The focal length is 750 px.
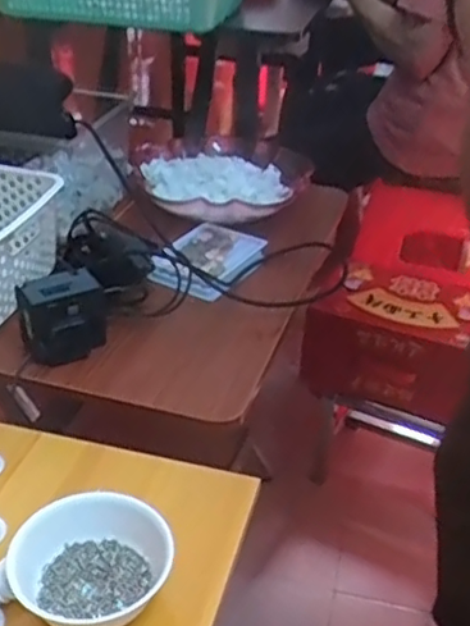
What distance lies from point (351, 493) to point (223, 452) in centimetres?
27.3

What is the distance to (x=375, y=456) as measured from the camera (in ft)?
4.501

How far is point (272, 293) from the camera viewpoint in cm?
94.5

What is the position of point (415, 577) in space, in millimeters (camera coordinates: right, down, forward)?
(300, 440, 1226)

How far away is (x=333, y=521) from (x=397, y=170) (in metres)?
0.643

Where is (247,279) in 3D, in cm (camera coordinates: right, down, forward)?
(1.6, -4.2, 95.6)

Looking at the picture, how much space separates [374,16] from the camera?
4.180 feet

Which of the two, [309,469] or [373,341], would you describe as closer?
[373,341]

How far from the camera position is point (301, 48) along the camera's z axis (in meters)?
1.808

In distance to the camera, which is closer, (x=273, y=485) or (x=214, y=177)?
(x=214, y=177)

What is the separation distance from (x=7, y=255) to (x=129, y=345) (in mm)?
157

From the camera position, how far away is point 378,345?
1.163 meters

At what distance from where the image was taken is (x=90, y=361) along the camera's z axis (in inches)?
30.35

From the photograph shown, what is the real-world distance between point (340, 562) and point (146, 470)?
24.16 inches

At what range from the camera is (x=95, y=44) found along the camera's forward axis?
1.285m

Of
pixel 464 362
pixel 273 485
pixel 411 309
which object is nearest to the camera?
pixel 464 362

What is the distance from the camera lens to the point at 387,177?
1458 mm

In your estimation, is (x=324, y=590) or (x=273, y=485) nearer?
(x=324, y=590)

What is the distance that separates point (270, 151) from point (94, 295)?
1.680 feet

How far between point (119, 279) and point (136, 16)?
1.471ft

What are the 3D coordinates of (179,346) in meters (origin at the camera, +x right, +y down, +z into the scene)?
(-0.062, 0.038, 0.848)

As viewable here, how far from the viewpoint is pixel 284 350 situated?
5.833 ft

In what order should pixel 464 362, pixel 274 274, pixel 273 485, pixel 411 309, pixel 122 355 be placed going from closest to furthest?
pixel 122 355 < pixel 274 274 < pixel 464 362 < pixel 411 309 < pixel 273 485
